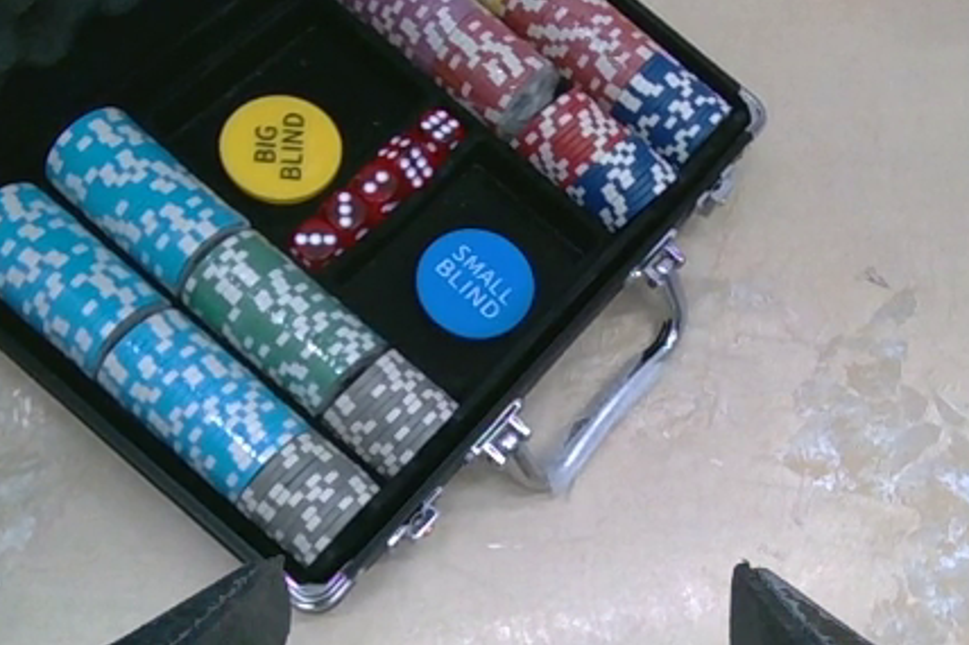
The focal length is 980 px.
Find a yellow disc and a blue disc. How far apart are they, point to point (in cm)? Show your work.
Yellow disc: at (281, 148), depth: about 41.1 cm
Blue disc: at (476, 272), depth: about 41.3 cm
Difference in the image plane: about 9.8 cm
Depth difference = 41.3 - 41.1 = 0.2 cm
Straight-line distance = sqrt(difference in the image plane^2 + depth difference^2) = sqrt(9.8^2 + 0.2^2) = 9.8 cm
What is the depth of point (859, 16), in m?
0.516
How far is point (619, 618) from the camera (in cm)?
39.7
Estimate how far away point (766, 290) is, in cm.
45.5
